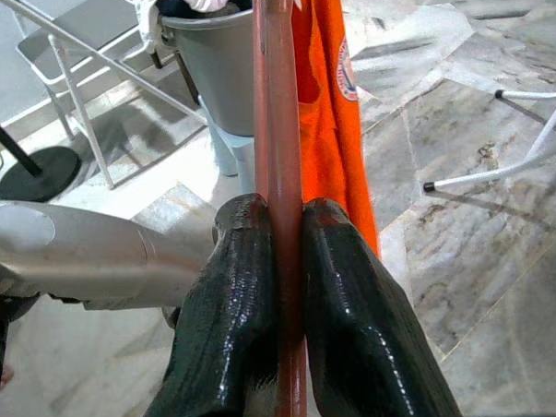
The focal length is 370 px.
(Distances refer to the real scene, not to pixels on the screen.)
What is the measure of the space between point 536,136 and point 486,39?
1.767 ft

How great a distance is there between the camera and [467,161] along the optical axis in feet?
3.526

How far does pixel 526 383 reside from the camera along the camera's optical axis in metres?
0.742

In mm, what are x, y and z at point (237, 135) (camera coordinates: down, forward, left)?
(-174, 894, 97)

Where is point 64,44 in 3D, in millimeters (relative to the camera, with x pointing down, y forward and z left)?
(-427, 975, 558)

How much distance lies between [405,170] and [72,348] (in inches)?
39.42

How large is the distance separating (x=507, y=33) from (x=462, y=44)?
0.572ft

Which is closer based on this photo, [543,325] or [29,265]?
[29,265]

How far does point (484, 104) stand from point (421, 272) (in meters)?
0.656

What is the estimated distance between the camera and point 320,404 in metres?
0.069

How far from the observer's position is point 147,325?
0.935 meters

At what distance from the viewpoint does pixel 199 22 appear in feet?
2.117

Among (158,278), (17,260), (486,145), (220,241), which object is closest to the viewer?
(220,241)

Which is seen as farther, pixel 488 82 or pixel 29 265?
pixel 488 82

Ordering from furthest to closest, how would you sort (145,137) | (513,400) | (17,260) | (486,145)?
(145,137)
(486,145)
(513,400)
(17,260)

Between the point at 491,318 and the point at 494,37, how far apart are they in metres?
1.126

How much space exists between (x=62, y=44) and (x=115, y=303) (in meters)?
0.855

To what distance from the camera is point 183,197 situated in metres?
1.171

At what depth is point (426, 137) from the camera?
1155 mm

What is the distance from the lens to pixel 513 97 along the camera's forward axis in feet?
3.858

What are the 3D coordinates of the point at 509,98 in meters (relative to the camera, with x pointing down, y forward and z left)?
(-0.354, 1.197, -0.743)

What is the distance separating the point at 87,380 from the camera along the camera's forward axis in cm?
88.0

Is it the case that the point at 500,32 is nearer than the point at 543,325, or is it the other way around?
the point at 543,325
